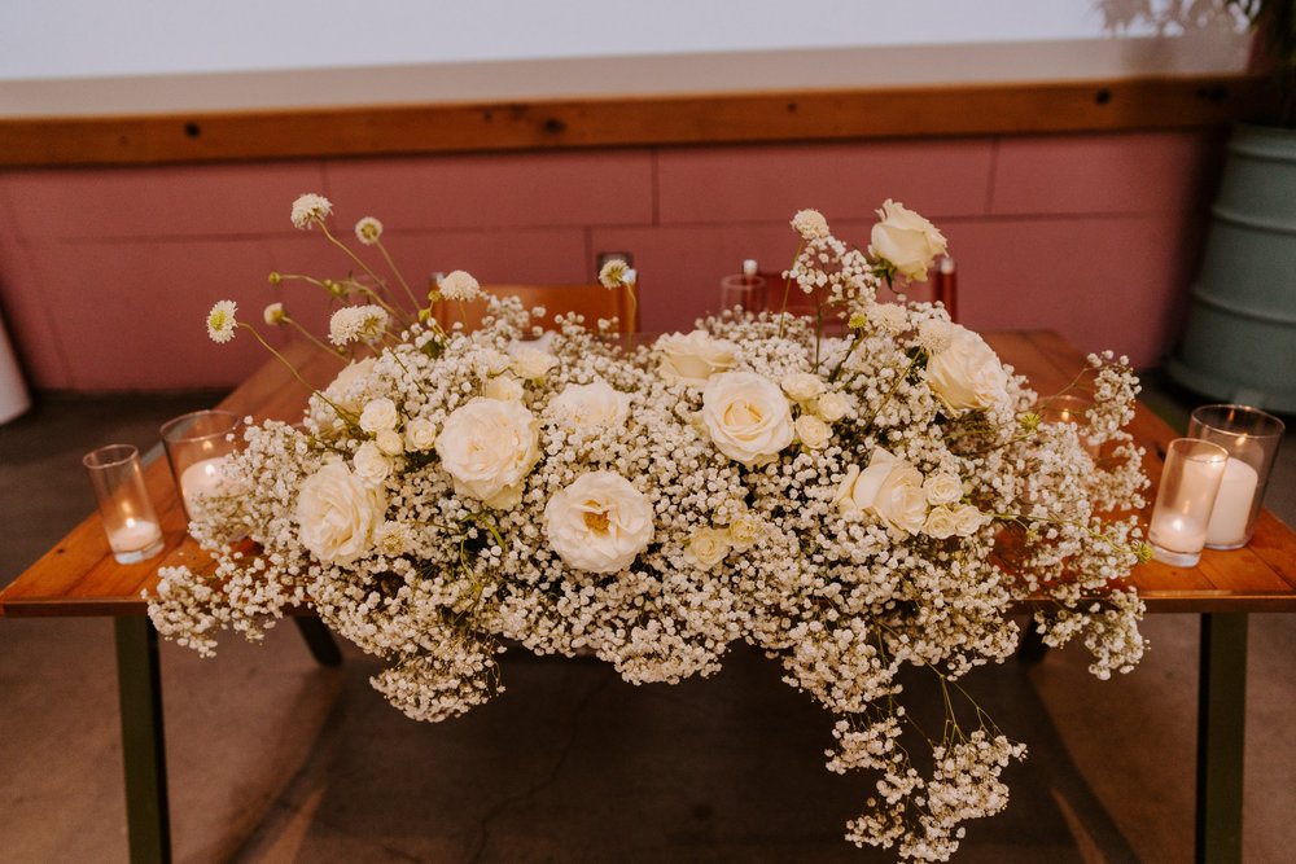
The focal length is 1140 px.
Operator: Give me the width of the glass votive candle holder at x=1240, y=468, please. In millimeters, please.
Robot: 86
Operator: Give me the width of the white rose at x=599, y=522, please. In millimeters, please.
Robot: 86
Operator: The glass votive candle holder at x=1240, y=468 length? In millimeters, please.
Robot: 138
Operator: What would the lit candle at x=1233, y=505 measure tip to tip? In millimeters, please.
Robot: 83
